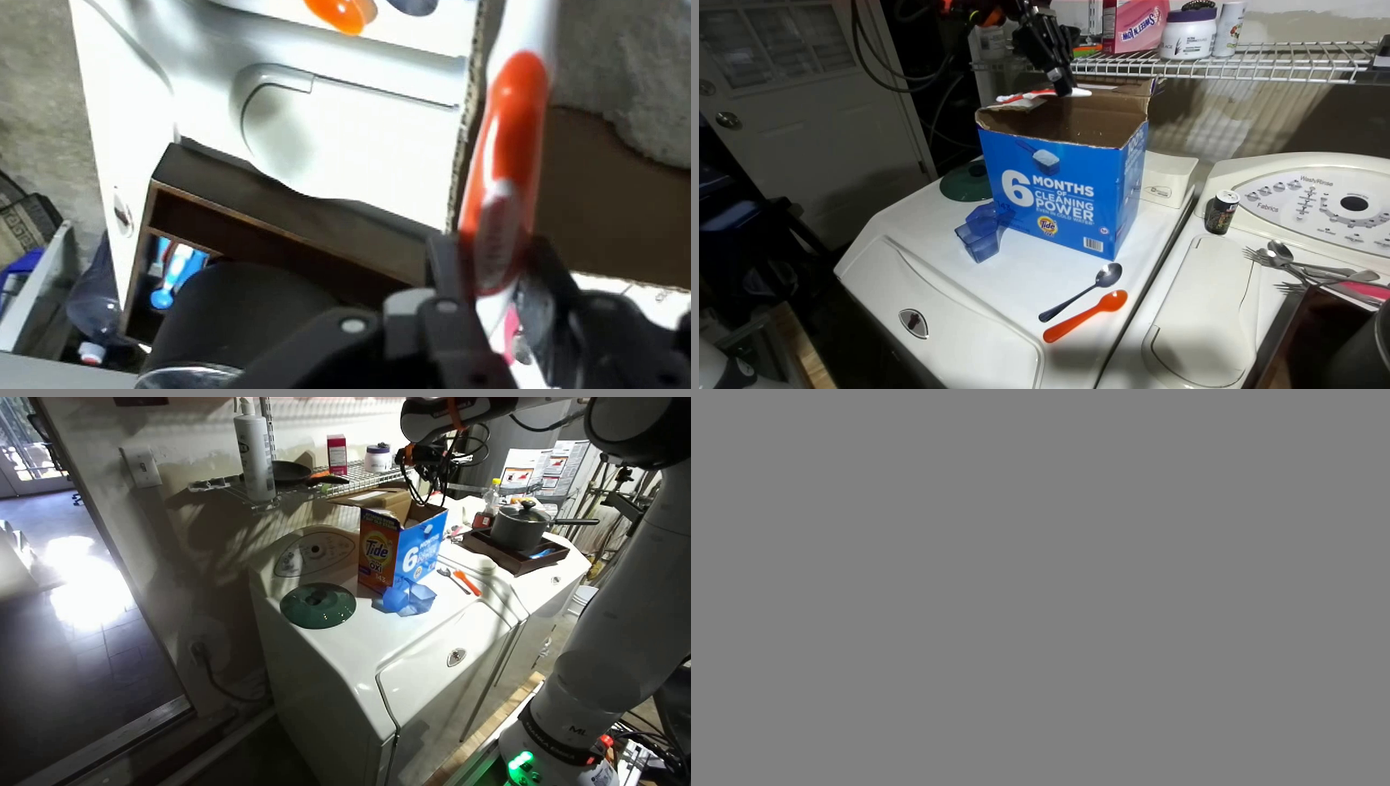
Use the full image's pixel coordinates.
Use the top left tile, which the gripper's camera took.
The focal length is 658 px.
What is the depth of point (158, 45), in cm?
56.2
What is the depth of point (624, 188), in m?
0.330
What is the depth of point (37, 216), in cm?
220.3
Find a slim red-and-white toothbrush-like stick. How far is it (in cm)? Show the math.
Position in the image: (516, 114)
Opposite edges: (490, 78), (551, 86)
Size in the image = √((551 - 490)² + (86 - 78)²) = 62 px
Physical size ≈ 1.3 cm
Depth = focal length × physical size / size in the image = 658 × 1.3 / 62 = 13.8 cm
